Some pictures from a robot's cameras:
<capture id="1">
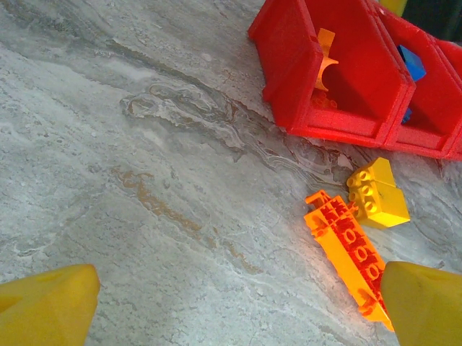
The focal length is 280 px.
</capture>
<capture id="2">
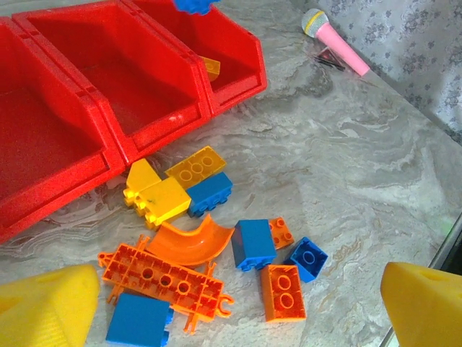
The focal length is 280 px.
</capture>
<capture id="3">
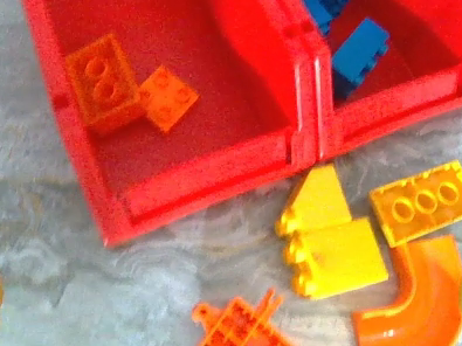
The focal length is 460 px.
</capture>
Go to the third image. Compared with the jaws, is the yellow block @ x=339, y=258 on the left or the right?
right
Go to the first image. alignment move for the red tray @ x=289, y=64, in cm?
right 4.5cm, up 5.1cm
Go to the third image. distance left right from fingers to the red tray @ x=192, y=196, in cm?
left 1.7cm
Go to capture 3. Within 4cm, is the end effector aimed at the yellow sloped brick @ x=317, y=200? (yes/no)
no
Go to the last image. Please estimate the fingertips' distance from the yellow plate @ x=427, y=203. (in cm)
20.7cm
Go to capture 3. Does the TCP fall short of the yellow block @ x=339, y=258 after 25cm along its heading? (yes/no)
no
